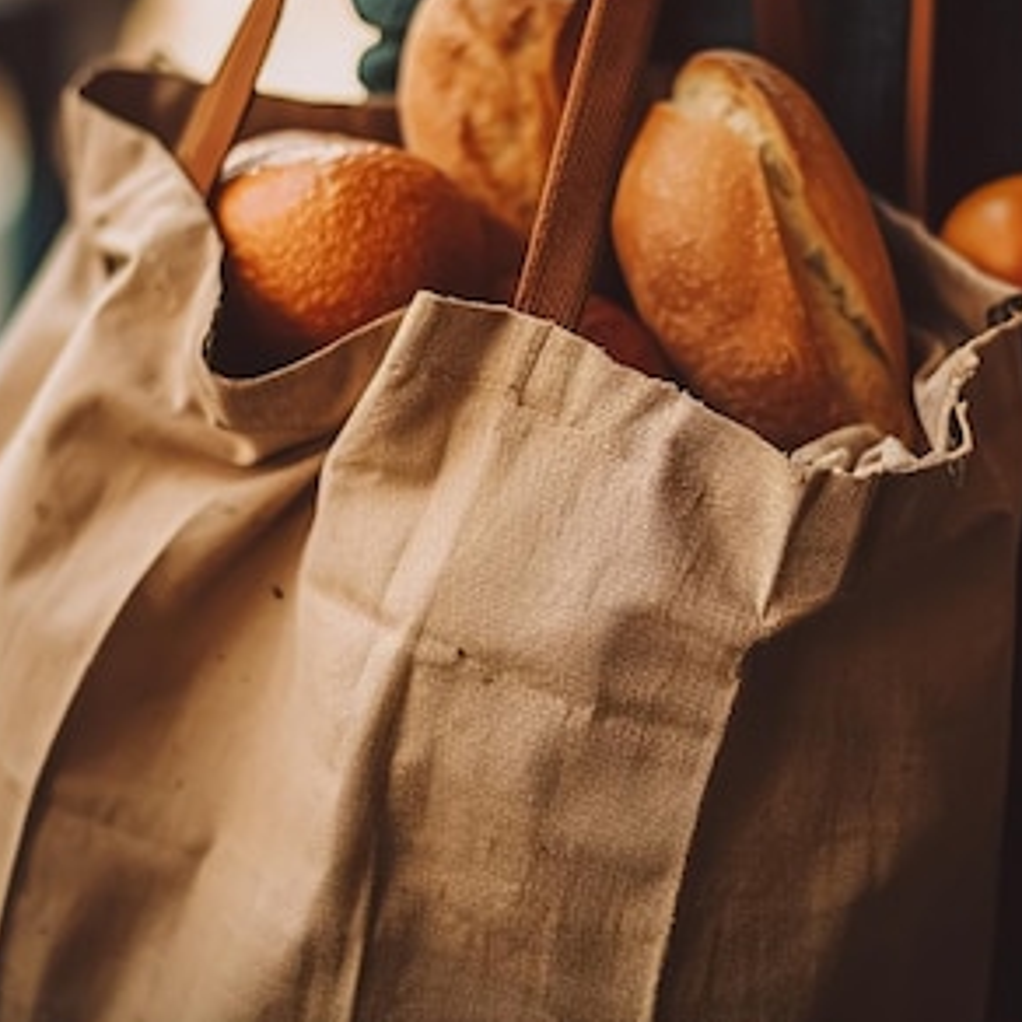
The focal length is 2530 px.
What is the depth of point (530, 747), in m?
0.73
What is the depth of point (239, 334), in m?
0.81
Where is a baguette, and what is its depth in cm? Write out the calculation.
Location: (761, 257)
Edges: (680, 71), (838, 428)
Span in the image = sqrt((838 - 680)^2 + (428 - 71)^2) = 390 px
Real span ≈ 12.0 cm
Depth = focal length * real span / span in the image = 2530 * 12.0 / 390 = 77.8 cm
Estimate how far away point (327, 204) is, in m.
0.79
